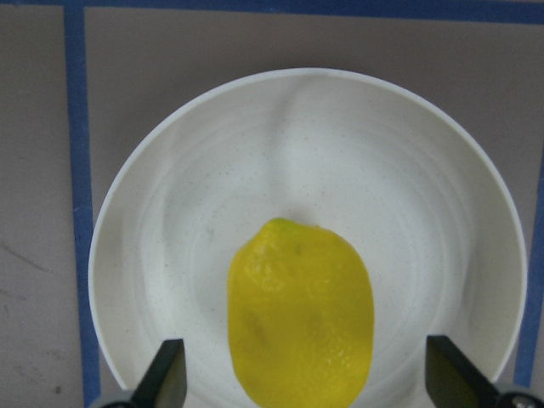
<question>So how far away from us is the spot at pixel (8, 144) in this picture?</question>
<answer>roughly 19.8 centimetres</answer>
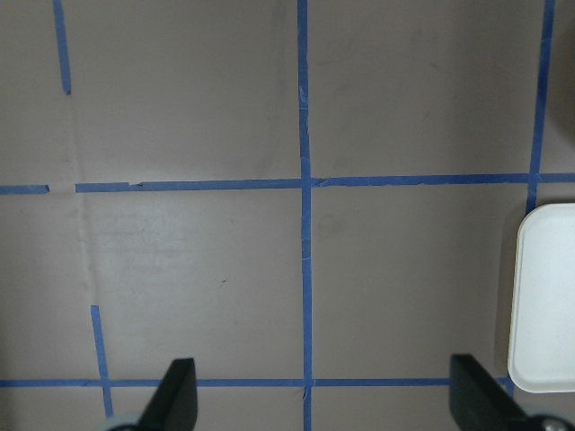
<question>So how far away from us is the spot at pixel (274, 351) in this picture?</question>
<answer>roughly 49.2 centimetres</answer>
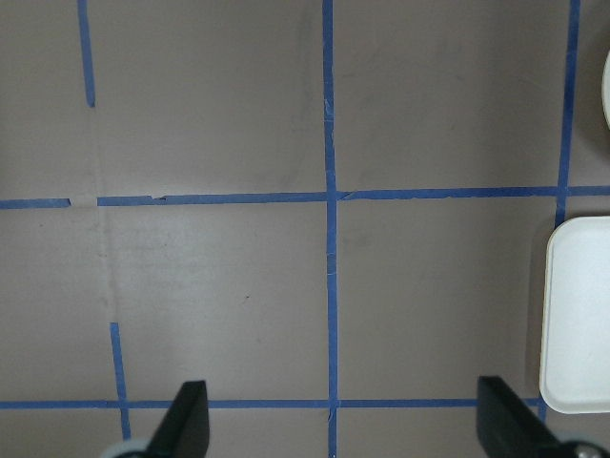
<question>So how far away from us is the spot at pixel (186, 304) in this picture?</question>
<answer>roughly 49.6 centimetres</answer>
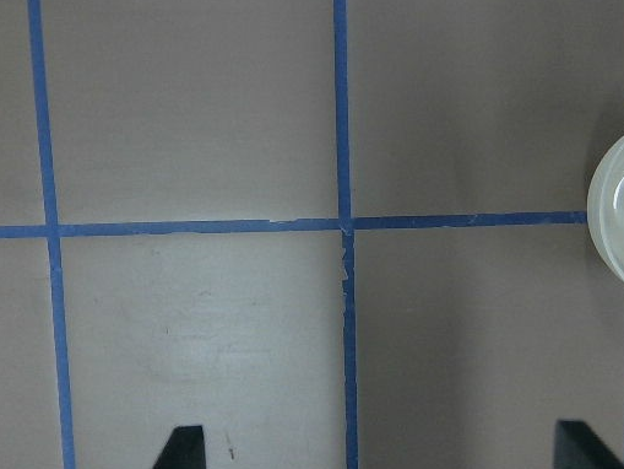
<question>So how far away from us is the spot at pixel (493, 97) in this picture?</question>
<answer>roughly 45.3 centimetres</answer>
